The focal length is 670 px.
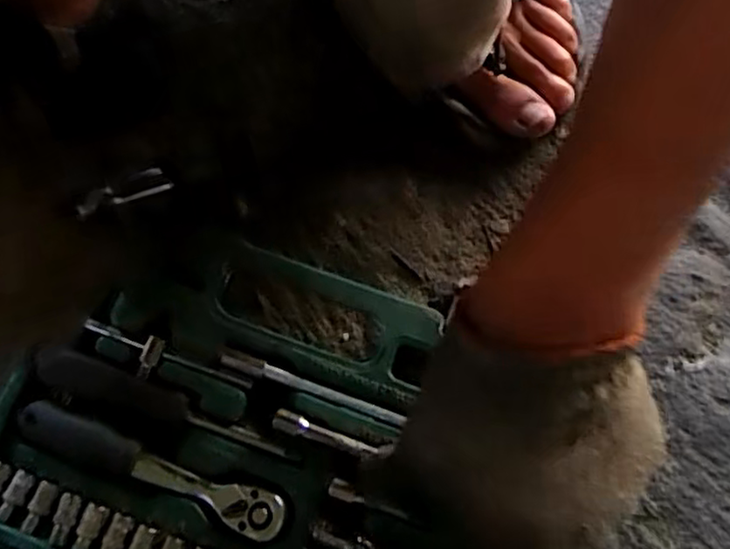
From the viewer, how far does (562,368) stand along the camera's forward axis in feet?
0.778

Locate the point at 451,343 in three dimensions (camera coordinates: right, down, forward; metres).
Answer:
(0.034, 0.027, 0.259)

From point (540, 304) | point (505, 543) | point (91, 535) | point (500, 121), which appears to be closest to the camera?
point (540, 304)

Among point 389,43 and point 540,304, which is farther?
point 389,43

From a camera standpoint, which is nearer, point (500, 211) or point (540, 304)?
point (540, 304)

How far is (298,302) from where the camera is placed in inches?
15.77

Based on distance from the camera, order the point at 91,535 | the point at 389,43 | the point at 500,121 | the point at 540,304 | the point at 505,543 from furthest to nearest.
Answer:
the point at 500,121
the point at 91,535
the point at 389,43
the point at 505,543
the point at 540,304

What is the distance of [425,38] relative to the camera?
0.962 ft

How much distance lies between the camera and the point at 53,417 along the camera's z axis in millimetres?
357

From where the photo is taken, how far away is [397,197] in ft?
1.372

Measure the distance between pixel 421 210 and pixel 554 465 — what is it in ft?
0.668

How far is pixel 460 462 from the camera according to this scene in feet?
0.855

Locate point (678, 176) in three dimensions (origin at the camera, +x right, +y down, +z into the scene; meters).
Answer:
(0.094, -0.030, 0.201)

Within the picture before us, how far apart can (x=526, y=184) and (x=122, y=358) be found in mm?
259

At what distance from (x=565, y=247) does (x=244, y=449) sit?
0.688 ft

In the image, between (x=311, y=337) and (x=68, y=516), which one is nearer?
(x=68, y=516)

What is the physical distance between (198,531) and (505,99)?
294 mm

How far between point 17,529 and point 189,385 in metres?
0.113

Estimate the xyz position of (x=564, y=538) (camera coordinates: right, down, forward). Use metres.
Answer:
(0.075, 0.099, 0.252)

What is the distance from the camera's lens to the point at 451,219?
1.342 ft

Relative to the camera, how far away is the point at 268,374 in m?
0.358

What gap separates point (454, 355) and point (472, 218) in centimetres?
16.8

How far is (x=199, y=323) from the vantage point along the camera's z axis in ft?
1.214
